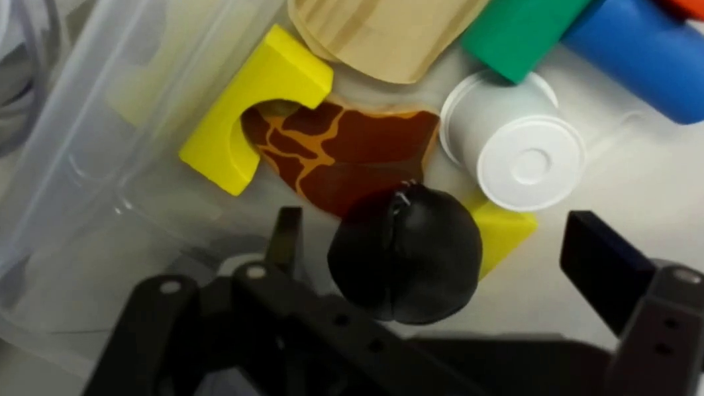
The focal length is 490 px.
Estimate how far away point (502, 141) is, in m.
0.171
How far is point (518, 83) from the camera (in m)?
0.183
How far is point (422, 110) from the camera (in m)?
0.202
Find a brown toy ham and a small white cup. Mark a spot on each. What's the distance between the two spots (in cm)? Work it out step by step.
Brown toy ham: pixel (342, 151), depth: about 20.3 cm
Small white cup: pixel (510, 140), depth: about 17.1 cm
Offset in the image plane: about 5.8 cm
Depth offset = 20.3 - 17.1 = 3.2 cm
Total distance = sqrt(offset in the image plane^2 + depth offset^2) = sqrt(5.8^2 + 3.2^2) = 6.6 cm
